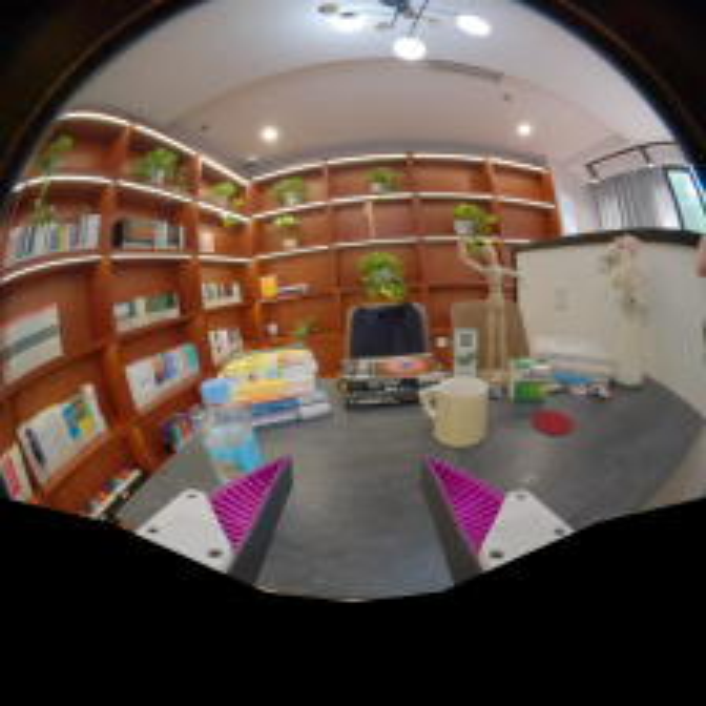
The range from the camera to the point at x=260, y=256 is 2.51 m.
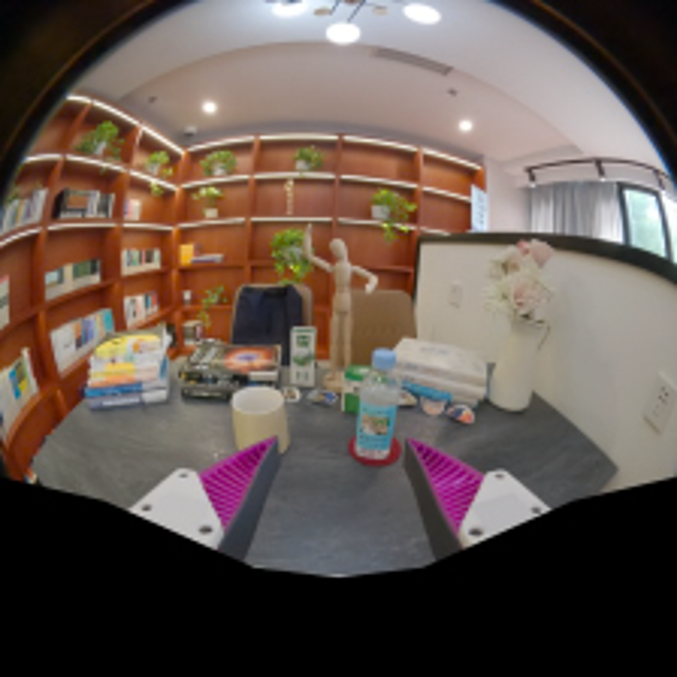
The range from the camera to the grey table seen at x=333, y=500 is 0.30 m.
